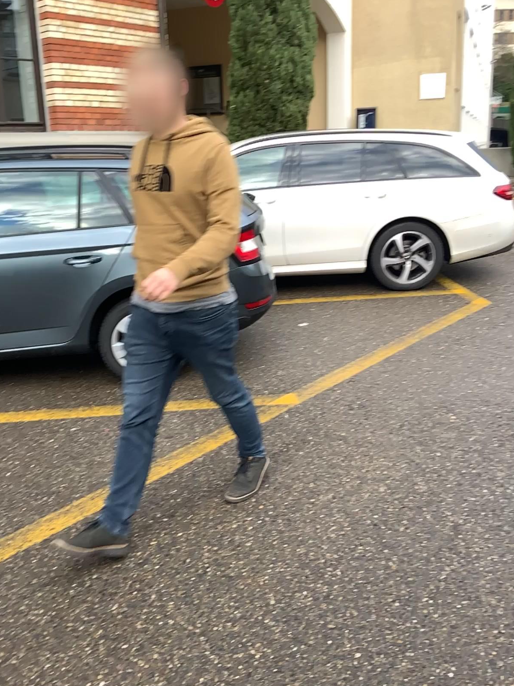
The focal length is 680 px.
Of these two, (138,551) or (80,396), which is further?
(80,396)

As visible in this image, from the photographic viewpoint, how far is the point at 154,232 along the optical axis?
98.5 inches

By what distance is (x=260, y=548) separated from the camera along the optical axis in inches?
106

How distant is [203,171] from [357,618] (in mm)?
1618

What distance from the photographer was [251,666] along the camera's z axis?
2133mm

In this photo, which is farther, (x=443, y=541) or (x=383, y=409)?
(x=383, y=409)

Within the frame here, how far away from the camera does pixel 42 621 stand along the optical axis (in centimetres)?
232

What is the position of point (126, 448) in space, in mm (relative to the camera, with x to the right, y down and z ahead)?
(-506, 405, 2647)

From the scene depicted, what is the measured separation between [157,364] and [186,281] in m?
0.41

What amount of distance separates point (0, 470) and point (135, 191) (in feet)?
5.38

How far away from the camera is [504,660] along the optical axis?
2.12m

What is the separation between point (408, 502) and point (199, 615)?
1079 millimetres

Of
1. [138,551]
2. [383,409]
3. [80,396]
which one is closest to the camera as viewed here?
[138,551]

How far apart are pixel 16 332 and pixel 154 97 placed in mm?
2278

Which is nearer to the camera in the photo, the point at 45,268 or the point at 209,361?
the point at 209,361

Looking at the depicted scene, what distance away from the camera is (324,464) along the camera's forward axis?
3338 millimetres

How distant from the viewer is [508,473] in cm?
317

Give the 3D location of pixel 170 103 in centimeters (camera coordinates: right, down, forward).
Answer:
(-31, -85, 239)

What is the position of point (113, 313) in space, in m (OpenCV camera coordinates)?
(-0.90, -0.19, 4.26)

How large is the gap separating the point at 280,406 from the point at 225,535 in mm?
1309

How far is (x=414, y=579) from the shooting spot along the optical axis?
2491mm

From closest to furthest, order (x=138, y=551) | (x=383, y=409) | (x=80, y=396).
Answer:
(x=138, y=551) < (x=383, y=409) < (x=80, y=396)

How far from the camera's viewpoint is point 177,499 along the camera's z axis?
3.05m
